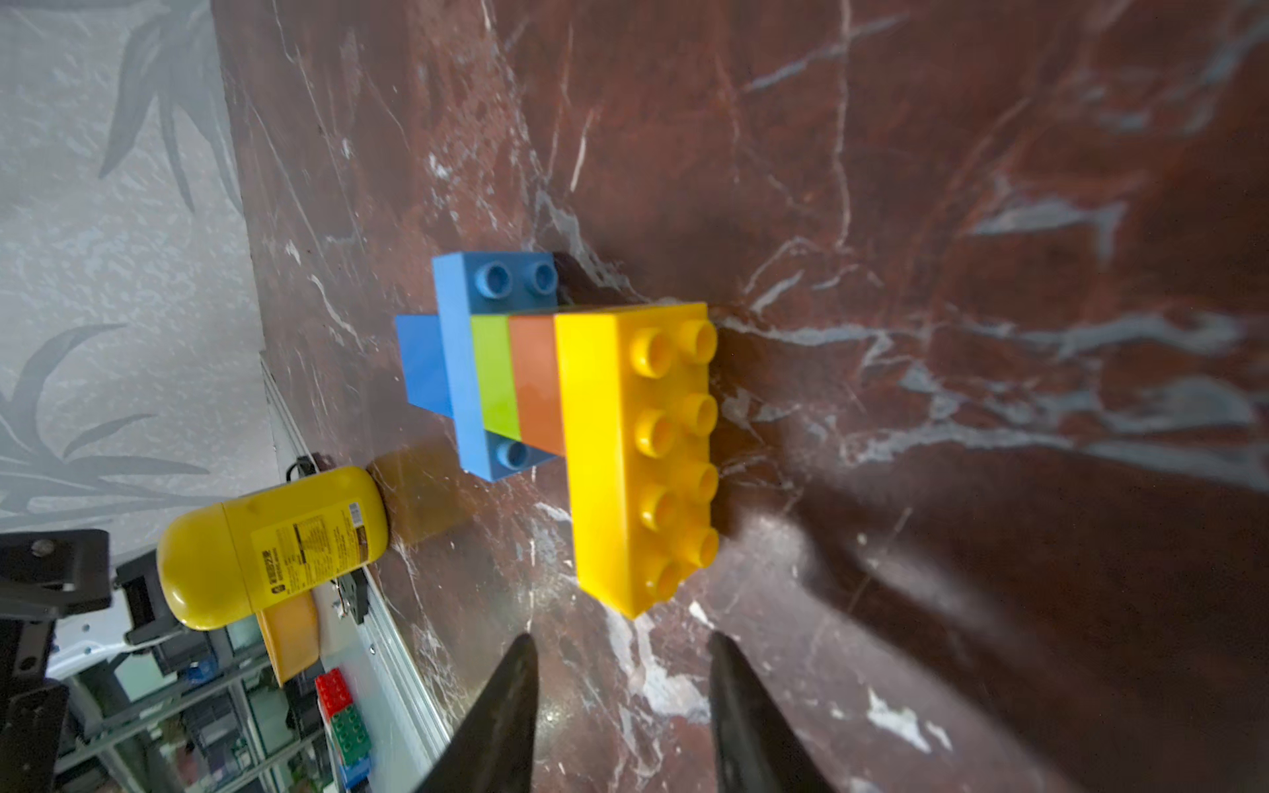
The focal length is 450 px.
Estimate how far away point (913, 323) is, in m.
0.078
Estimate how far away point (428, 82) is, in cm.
17.6
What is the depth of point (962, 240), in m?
0.071
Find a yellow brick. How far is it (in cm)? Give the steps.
Pixel: (636, 403)
Edge pixels: (634, 308), (657, 601)
Size in pixels = sqrt((657 - 634)**2 + (601 - 308)**2) = 294 px
Real size ~ 6.1 cm
Distance from the camera = focal length * real size / size in pixels = 450 * 6.1 / 294 = 9.3 cm
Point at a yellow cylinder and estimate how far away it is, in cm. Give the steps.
Pixel: (253, 549)
Edge pixels: (251, 494), (292, 596)
Size in pixels = sqrt((292 - 251)**2 + (596 - 494)**2) = 110 px
Real size ~ 6.9 cm
Distance from the camera = focal length * real size / size in pixels = 450 * 6.9 / 110 = 28.2 cm
